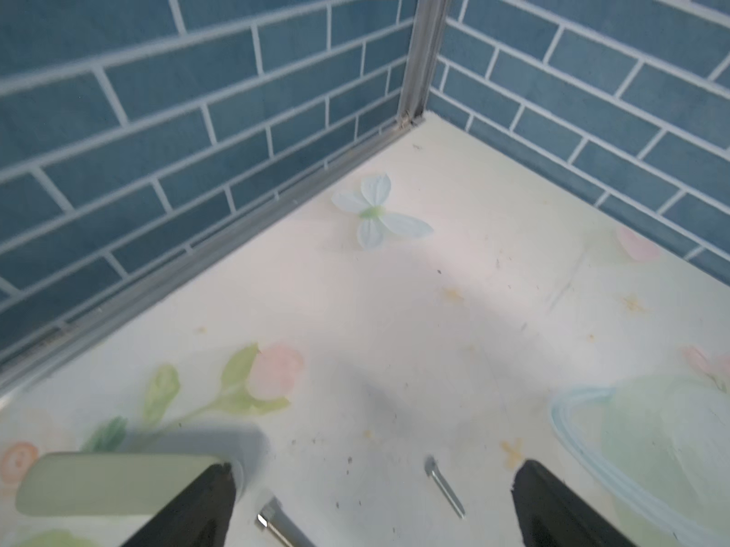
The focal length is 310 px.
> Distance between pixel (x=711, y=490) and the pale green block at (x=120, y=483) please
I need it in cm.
approx. 42 centimetres
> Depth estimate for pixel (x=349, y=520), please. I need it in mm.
approx. 190 millimetres
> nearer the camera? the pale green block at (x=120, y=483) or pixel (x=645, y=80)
the pale green block at (x=120, y=483)
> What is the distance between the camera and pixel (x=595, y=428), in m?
approx. 0.24 metres
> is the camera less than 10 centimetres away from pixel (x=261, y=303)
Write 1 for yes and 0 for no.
0
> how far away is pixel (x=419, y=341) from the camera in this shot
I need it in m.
approx. 0.27 metres
